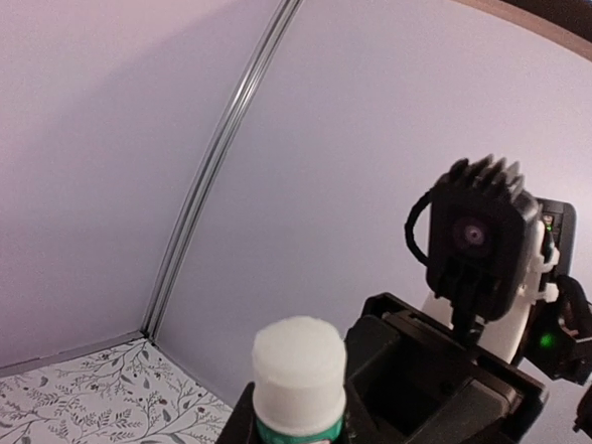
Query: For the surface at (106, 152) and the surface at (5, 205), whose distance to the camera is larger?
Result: the surface at (106, 152)
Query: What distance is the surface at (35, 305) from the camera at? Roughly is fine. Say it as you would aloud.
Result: forty-four centimetres
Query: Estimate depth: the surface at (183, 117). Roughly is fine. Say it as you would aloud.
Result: fifty-eight centimetres
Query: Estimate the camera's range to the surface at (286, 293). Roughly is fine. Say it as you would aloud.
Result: sixty-four centimetres
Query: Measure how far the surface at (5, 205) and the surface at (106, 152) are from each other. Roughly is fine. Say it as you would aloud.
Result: eighteen centimetres
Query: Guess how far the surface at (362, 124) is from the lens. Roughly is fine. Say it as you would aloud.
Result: sixty centimetres
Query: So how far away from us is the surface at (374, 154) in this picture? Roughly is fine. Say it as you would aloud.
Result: fifty-nine centimetres
